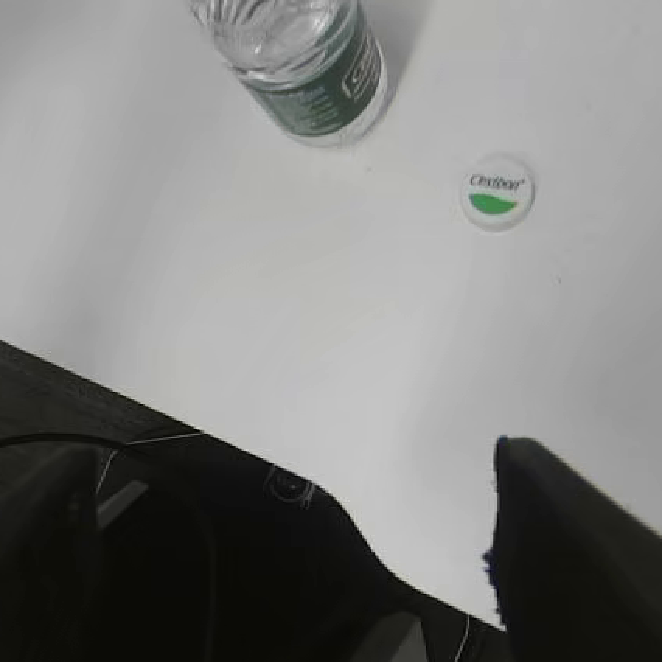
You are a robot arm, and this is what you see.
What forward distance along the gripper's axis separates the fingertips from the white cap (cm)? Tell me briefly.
The white cap: 23.8 cm.

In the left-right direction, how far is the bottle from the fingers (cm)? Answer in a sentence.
I'd say 0.7 cm to the right.

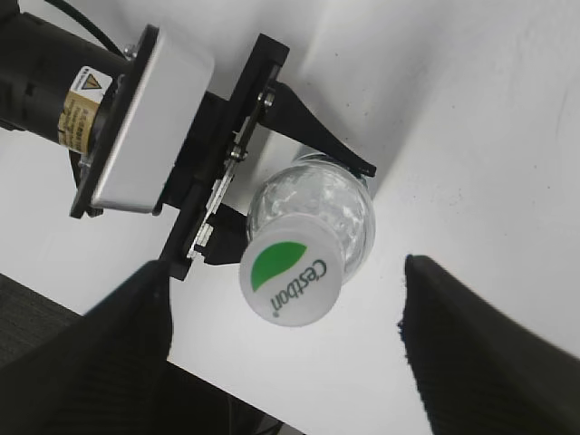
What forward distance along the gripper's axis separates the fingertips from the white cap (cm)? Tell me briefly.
The white cap: 0.9 cm.

